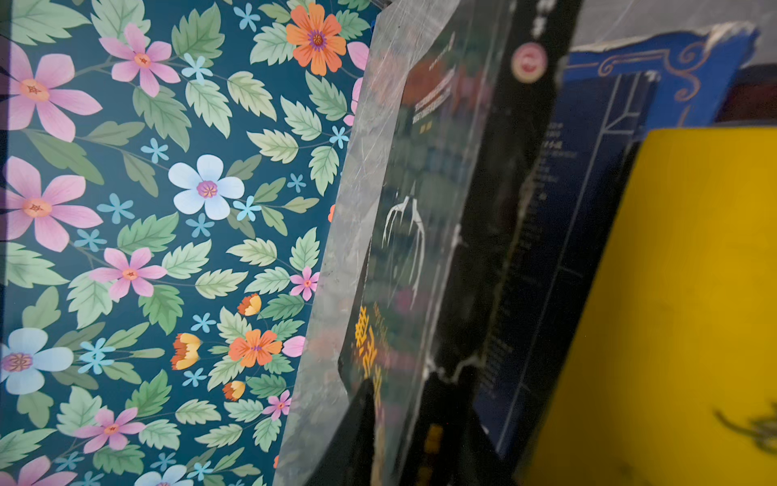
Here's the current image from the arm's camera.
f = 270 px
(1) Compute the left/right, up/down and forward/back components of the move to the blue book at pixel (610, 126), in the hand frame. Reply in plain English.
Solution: The hand-frame displacement from the fingertips to the blue book at pixel (610, 126) is 68 mm to the right, 78 mm up and 33 mm forward.
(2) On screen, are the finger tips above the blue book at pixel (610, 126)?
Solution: No.
